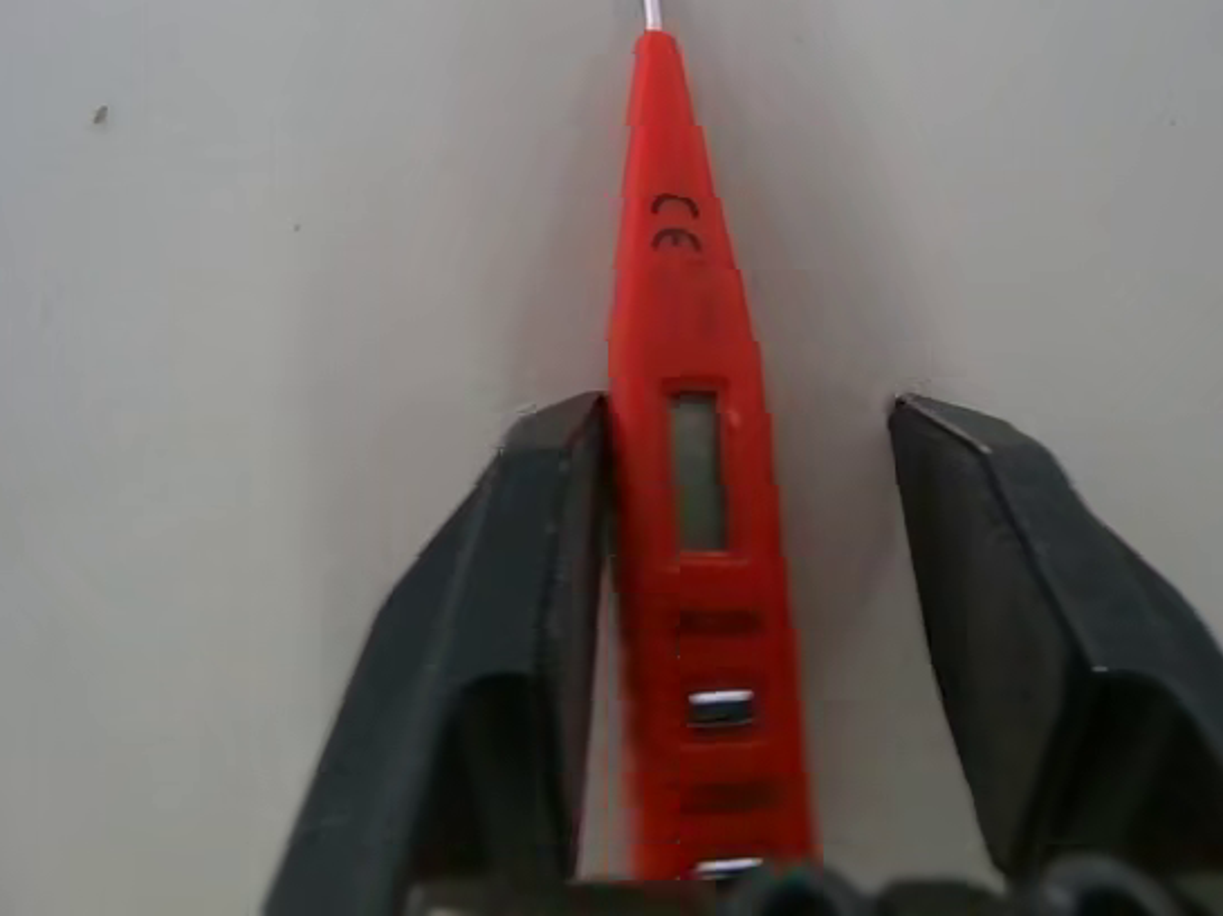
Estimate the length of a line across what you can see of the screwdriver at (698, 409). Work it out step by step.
Physical span ≈ 1.6 cm
Opposite edges: (610, 416), (764, 405)
Span in the image = √((764 − 610)² + (416 − 405)²) = 154 px
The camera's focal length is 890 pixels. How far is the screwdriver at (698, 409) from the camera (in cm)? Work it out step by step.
Distance = focal length × physical span ÷ span in the image = 890 × 1.6 ÷ 154 = 9.2 cm
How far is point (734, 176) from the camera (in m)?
0.11
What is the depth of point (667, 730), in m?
0.08
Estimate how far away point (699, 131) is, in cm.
10.7
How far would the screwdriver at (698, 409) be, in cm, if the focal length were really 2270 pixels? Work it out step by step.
Distance = focal length × physical span ÷ span in the image = 2270 × 1.6 ÷ 154 = 23.6 cm
